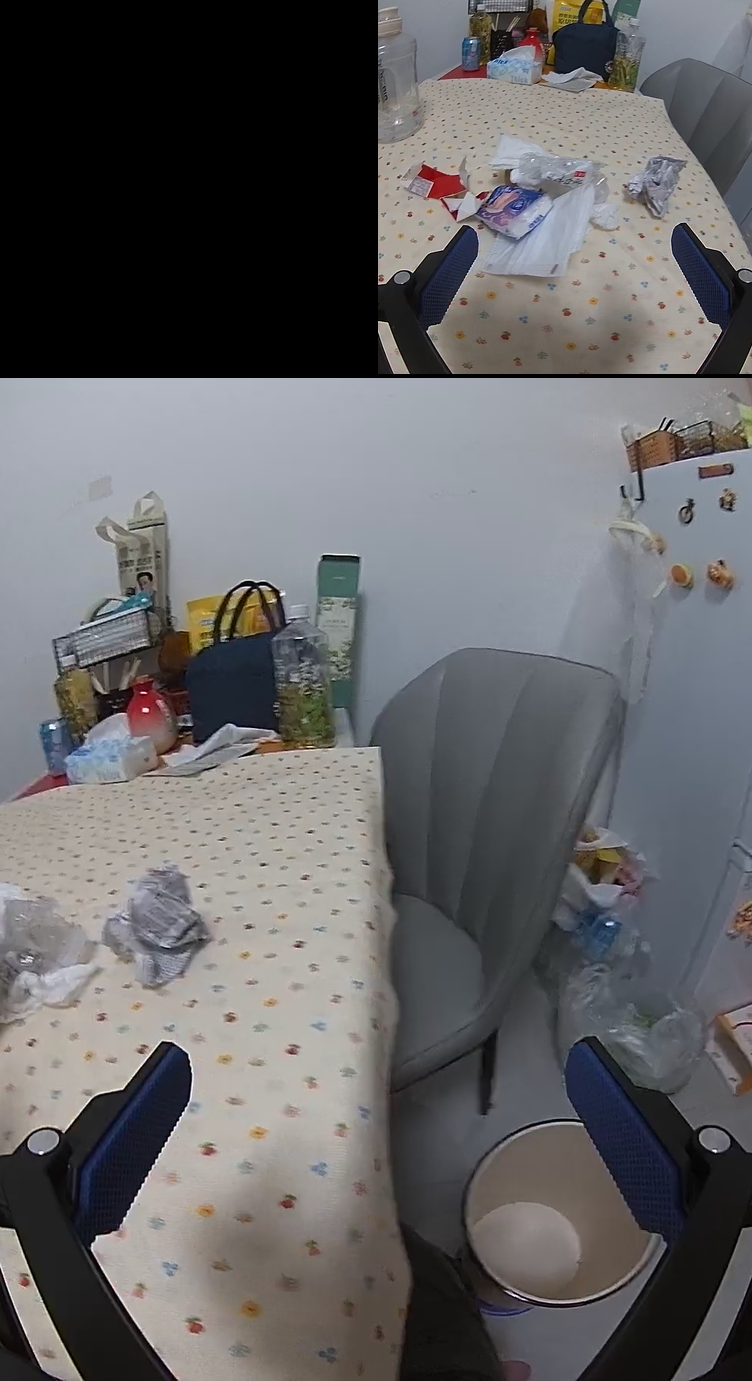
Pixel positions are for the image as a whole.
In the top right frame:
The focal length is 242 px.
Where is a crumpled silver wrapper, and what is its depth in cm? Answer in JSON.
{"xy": [654, 182], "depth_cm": 27.9}
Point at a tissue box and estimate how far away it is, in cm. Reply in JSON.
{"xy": [515, 67], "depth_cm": 59.9}
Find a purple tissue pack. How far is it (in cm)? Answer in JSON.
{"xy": [517, 208], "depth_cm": 21.4}
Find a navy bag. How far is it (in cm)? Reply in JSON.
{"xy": [586, 45], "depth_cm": 70.3}
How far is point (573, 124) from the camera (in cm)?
47.0
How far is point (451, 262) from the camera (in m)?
0.082
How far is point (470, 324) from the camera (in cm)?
14.9
